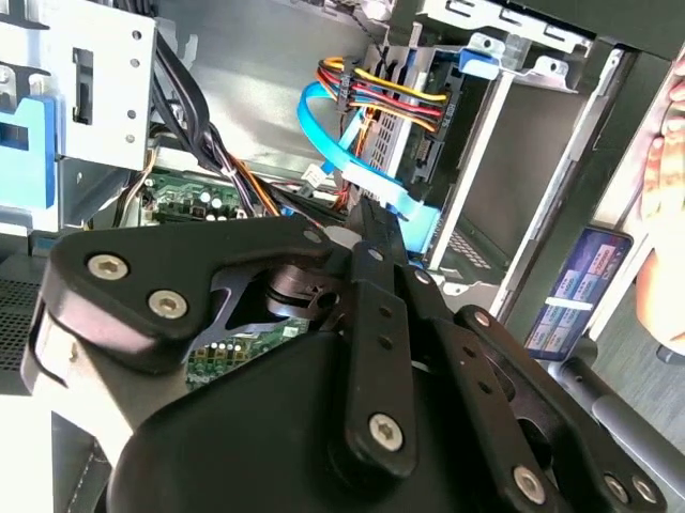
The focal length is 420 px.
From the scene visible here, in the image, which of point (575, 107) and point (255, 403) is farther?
point (575, 107)

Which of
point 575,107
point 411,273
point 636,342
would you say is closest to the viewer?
point 411,273

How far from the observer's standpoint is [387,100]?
19.0 centimetres

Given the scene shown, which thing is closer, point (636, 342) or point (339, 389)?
point (339, 389)

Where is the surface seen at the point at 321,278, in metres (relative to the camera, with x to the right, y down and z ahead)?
(-0.005, 0.007, 0.113)

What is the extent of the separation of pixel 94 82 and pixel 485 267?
0.226 metres

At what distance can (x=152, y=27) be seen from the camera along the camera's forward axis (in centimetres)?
16.0

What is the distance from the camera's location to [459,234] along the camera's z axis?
0.316m

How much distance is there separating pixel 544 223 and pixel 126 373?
21.0 cm

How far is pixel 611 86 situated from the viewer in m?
0.193

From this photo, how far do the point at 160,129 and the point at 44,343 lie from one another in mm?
239

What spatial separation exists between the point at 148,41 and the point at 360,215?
106 millimetres

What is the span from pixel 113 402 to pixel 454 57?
0.198 m

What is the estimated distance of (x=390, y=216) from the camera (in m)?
0.167

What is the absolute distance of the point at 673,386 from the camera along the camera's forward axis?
1889mm

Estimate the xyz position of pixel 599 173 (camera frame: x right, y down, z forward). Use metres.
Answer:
(0.127, -0.040, 0.206)

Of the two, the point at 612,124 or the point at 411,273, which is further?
the point at 612,124

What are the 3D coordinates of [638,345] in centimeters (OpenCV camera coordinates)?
(123.1, 38.1, 173.6)

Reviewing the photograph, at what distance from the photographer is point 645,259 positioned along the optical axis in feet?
1.513

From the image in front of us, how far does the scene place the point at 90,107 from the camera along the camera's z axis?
17.1 centimetres

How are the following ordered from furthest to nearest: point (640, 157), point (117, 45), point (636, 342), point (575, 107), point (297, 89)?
point (636, 342), point (640, 157), point (297, 89), point (575, 107), point (117, 45)

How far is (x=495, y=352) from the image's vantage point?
4.31 inches
